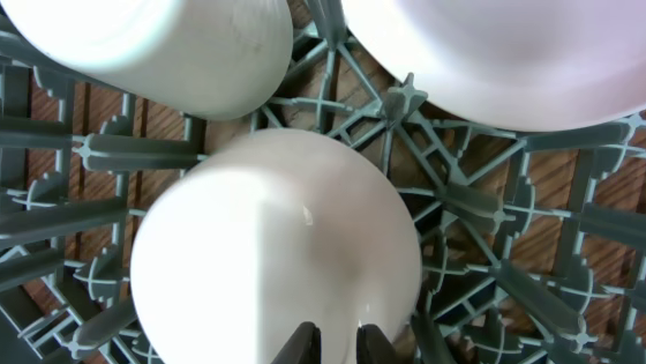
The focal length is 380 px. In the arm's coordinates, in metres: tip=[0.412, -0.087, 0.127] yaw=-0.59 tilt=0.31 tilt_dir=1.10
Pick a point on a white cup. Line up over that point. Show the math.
White cup: at (144, 46)
Spot straight below the gripper: (345, 243)
Offset right in the image ≈ -0.053 m
Offset up in the image ≈ 0.076 m
Image right, in the arm's axes = (cos(yaw), sin(yaw)) = (cos(-0.59), sin(-0.59)) = (0.831, -0.556)
Image up, in the arm's axes = (-sin(yaw), cos(yaw)) = (0.556, 0.831)
Move = offset right * image right + offset up * image up = -0.053 * (0.831, -0.556) + 0.076 * (0.556, 0.831) = (-0.002, 0.093) m
New position = tip + move = (0.412, -0.087) + (-0.002, 0.093) = (0.410, 0.006) m
Length of the move = sqrt((-0.002)^2 + 0.093^2) = 0.093 m
Lined up already (within 0.02 m)? 0.093 >= 0.02, so no
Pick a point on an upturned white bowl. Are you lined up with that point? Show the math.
Upturned white bowl: at (272, 253)
Spot straight below the gripper: (345, 243)
Offset right in the image ≈ -0.019 m
Offset up in the image ≈ 0.018 m (as if seen from straight overhead; perspective puts the point's pixel below the landing spot)
Image right, in the arm's axes = (cos(yaw), sin(yaw)) = (cos(-0.59), sin(-0.59)) = (0.831, -0.556)
Image up, in the arm's axes = (-sin(yaw), cos(yaw)) = (0.556, 0.831)
Move = offset right * image right + offset up * image up = -0.019 * (0.831, -0.556) + 0.018 * (0.556, 0.831) = (-0.006, 0.026) m
New position = tip + move = (0.412, -0.087) + (-0.006, 0.026) = (0.406, -0.061) m
Length of the move = sqrt((-0.006)^2 + 0.026^2) = 0.027 m
Lined up (within 0.02 m)? 0.027 >= 0.02, so no
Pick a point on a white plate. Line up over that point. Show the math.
White plate: at (513, 58)
Spot straight below the gripper: (345, 243)
Offset right in the image ≈ 0.085 m
Offset up in the image ≈ 0.098 m
Image right, in the arm's axes = (cos(yaw), sin(yaw)) = (cos(-0.59), sin(-0.59)) = (0.831, -0.556)
Image up, in the arm's axes = (-sin(yaw), cos(yaw)) = (0.556, 0.831)
Move = offset right * image right + offset up * image up = 0.085 * (0.831, -0.556) + 0.098 * (0.556, 0.831) = (0.125, 0.034) m
New position = tip + move = (0.412, -0.087) + (0.125, 0.034) = (0.537, -0.053) m
Length of the move = sqrt(0.125^2 + 0.034^2) = 0.130 m
Lined up already (within 0.02 m)? 0.130 >= 0.02, so no
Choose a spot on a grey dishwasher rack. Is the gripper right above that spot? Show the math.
Grey dishwasher rack: at (617, 288)
Spot straight below the gripper: (345, 243)
Offset right in the image ≈ 0.152 m
Offset up in the image ≈ -0.024 m
Image right, in the arm's axes = (cos(yaw), sin(yaw)) = (cos(-0.59), sin(-0.59)) = (0.831, -0.556)
Image up, in the arm's axes = (-sin(yaw), cos(yaw)) = (0.556, 0.831)
Move = offset right * image right + offset up * image up = 0.152 * (0.831, -0.556) + (-0.024) * (0.556, 0.831) = (0.113, -0.104) m
New position = tip + move = (0.412, -0.087) + (0.113, -0.104) = (0.525, -0.191) m
Length of the move = sqrt(0.113^2 + (-0.104)^2) = 0.154 m
Lined up (within 0.02 m)? 0.154 >= 0.02, so no
